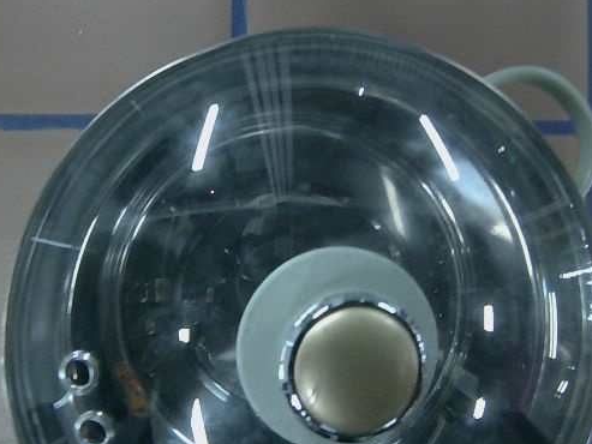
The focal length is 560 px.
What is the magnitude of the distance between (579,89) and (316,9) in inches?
7.30

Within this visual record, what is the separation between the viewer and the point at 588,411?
22.9 cm

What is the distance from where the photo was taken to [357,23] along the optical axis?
0.361m

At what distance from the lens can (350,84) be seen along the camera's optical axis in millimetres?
232

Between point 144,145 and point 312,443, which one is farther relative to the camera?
point 144,145

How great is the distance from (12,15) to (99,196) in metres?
0.184

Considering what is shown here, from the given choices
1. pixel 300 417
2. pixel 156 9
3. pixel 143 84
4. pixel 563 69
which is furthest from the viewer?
pixel 563 69

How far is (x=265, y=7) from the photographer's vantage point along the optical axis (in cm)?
35.4

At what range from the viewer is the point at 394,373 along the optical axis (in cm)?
16.4

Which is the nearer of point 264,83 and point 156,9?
point 264,83

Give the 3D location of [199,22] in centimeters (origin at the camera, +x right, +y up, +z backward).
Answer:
(-6.1, 12.6, -34.9)

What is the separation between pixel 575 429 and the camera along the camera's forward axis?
22.9 cm

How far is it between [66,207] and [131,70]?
0.495 ft

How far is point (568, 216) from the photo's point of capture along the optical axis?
229 mm

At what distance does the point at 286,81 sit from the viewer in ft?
0.760

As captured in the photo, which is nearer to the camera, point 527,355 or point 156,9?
point 527,355

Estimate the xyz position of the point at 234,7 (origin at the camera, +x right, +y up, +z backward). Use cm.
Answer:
(-3.9, 13.6, -35.2)

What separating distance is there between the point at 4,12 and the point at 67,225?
0.191 metres

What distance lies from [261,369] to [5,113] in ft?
0.847

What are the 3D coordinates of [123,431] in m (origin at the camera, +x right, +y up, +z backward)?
(-0.043, -0.052, -0.135)

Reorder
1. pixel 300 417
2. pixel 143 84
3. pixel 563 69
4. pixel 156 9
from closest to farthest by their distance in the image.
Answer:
1. pixel 300 417
2. pixel 143 84
3. pixel 156 9
4. pixel 563 69

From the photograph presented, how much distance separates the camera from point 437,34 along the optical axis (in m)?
0.368

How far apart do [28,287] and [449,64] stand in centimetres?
19.1
